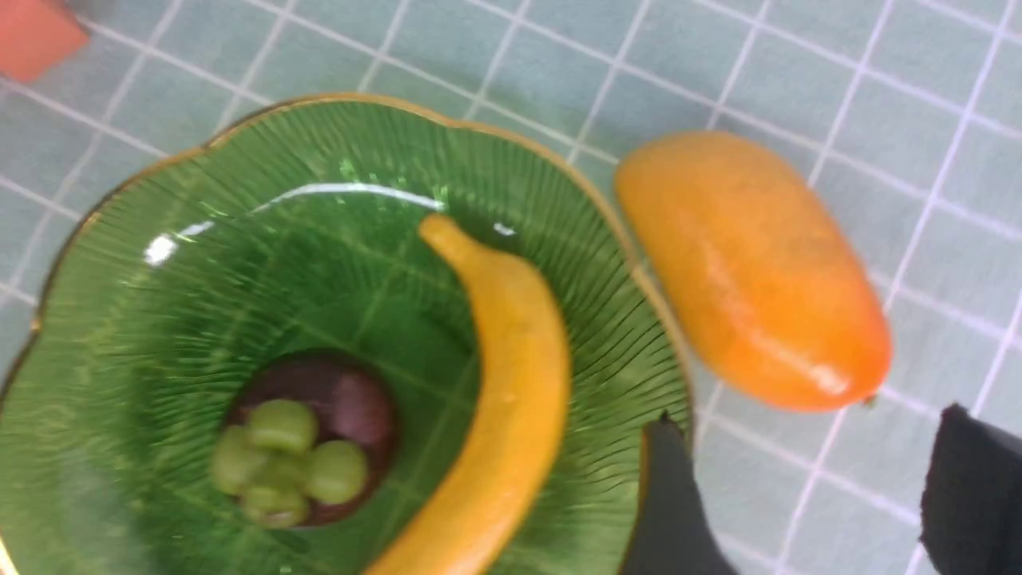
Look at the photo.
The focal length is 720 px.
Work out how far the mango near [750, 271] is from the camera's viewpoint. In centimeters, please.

25.8 cm

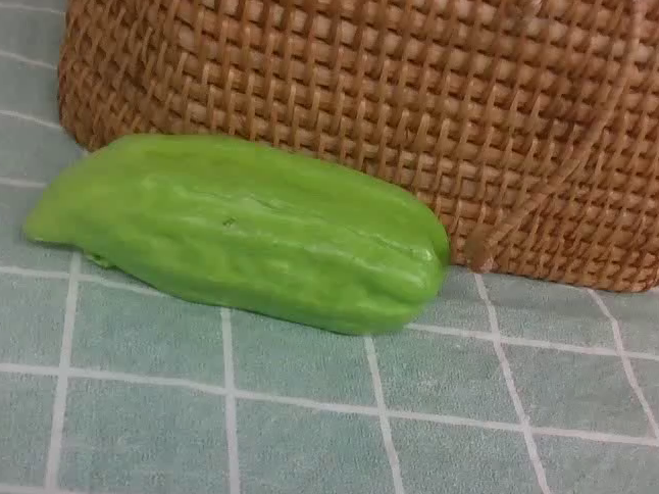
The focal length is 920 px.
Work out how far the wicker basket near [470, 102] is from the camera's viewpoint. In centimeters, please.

28.8 cm

